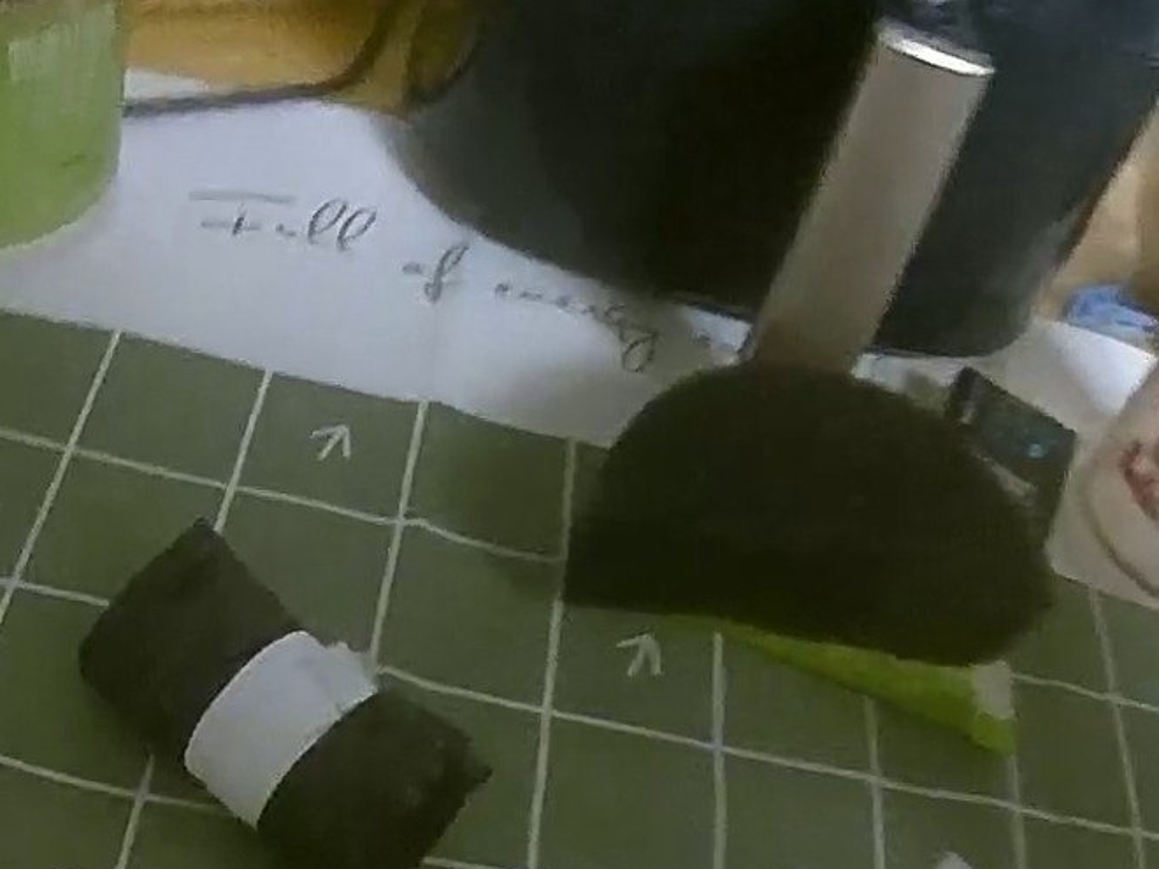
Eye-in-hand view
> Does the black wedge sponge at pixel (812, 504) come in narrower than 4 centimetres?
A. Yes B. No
B.
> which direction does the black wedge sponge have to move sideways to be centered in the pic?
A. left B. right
A.
